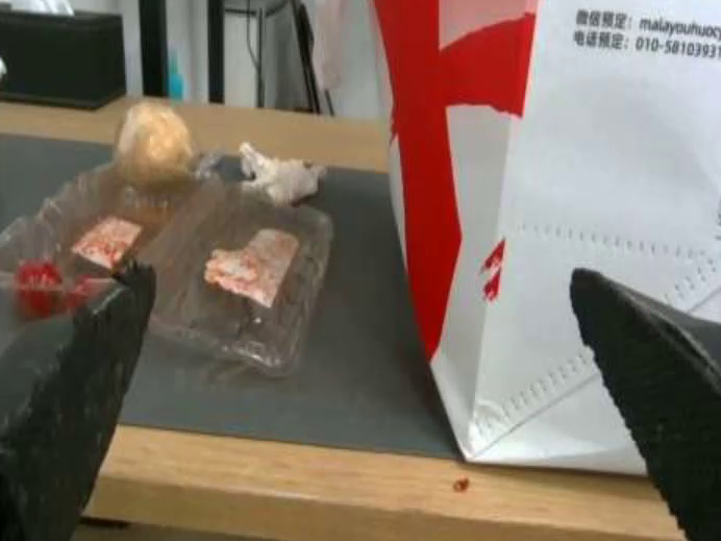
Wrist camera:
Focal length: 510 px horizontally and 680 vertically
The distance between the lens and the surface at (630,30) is 0.232 m.
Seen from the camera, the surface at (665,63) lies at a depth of 0.235 m.
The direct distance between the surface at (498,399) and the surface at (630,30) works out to 0.148 m.
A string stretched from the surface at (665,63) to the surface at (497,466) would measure 0.171 m.
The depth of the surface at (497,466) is 0.288 m.
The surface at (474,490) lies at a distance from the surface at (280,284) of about 0.184 m.
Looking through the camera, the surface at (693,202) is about 0.251 m away.
